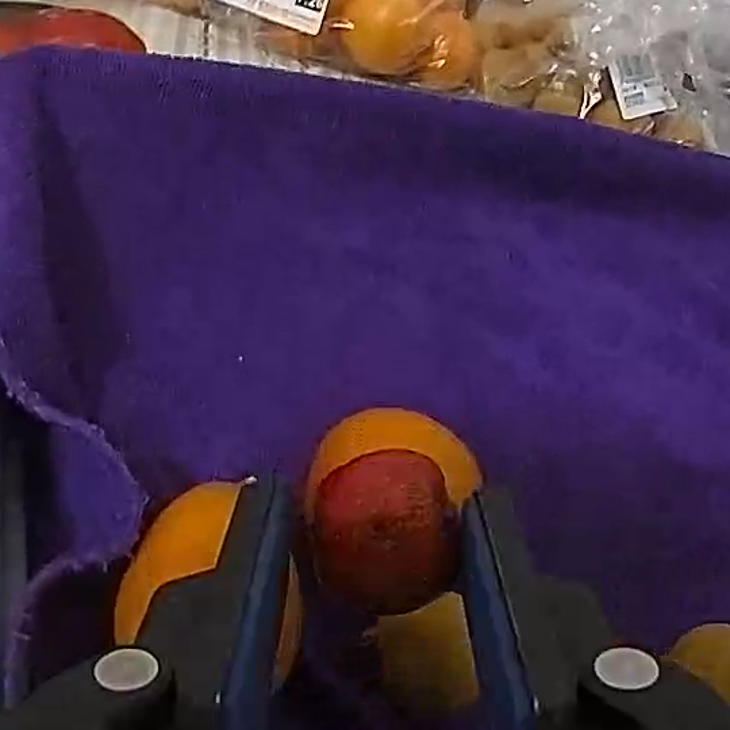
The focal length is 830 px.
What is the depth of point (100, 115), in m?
0.199
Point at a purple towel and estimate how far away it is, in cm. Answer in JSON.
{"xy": [193, 261], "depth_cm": 20.6}
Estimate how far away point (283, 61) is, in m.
0.301
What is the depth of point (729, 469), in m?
0.221
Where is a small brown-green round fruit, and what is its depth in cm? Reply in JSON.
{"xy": [719, 652], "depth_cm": 15.0}
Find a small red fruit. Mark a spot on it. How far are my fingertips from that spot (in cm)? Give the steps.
Where the fingertips would meet: pixel (370, 518), depth ≈ 13.1 cm
Small red fruit: pixel (381, 523), depth ≈ 11.4 cm
Ahead = object depth - fingertip depth = 11.4 - 13.1 = -1.7 cm
Right of the fingertips ≈ 0.2 cm
Down from the fingertips ≈ -0.4 cm
Straight-line distance = √(ahead² + right² + down²) = √((-1.7)² + 0.2² + (-0.4)²) = 1.8 cm
